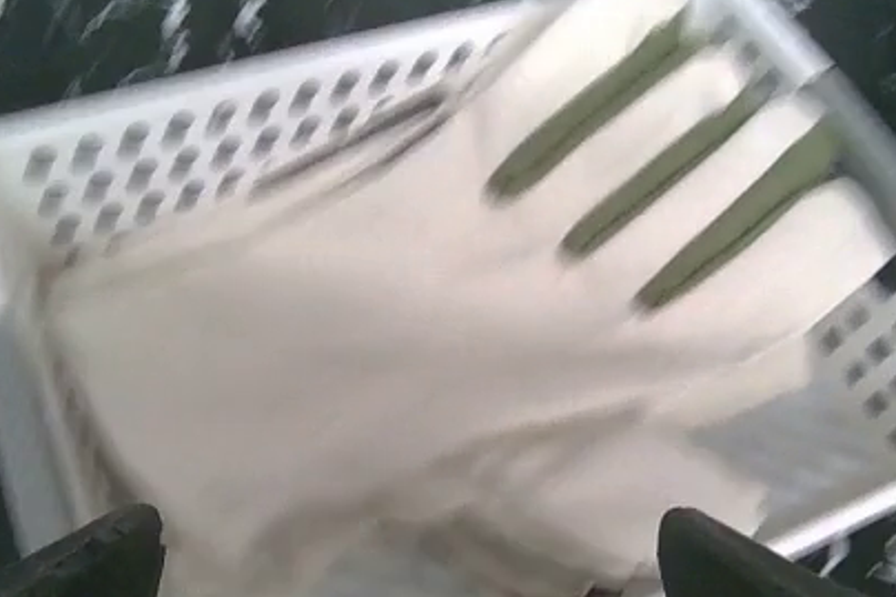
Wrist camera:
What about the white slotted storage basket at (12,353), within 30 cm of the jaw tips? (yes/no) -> yes
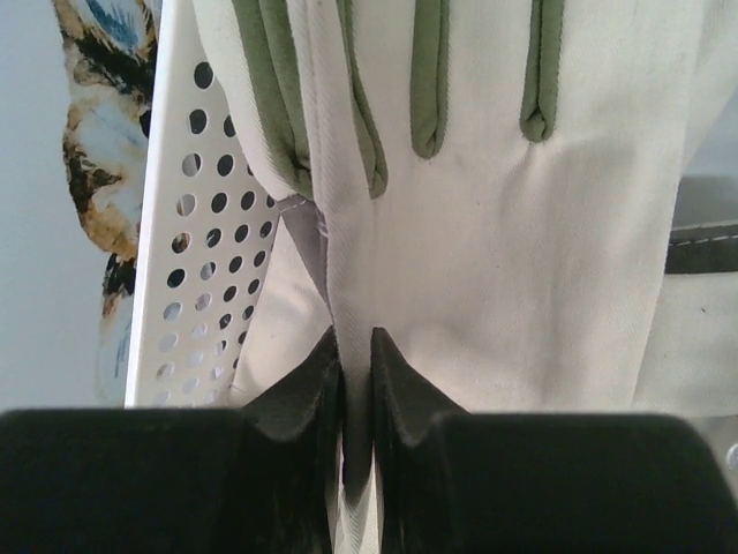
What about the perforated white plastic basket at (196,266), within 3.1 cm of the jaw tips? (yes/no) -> no
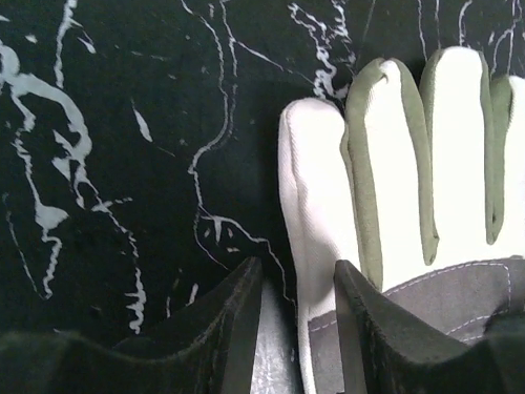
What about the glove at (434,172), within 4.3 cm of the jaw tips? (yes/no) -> no
